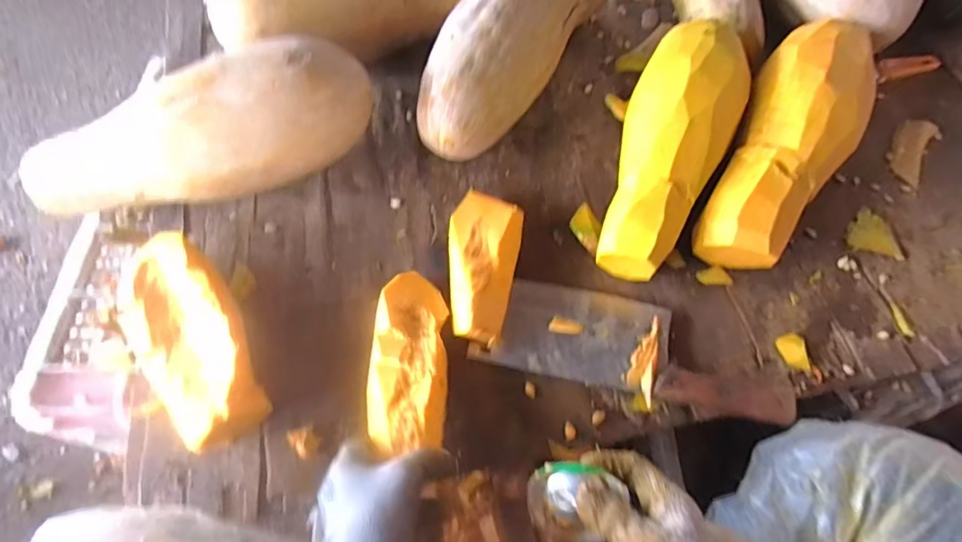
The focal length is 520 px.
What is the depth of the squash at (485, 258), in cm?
53.7
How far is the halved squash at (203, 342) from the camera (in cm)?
48.8
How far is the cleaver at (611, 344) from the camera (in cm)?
50.2
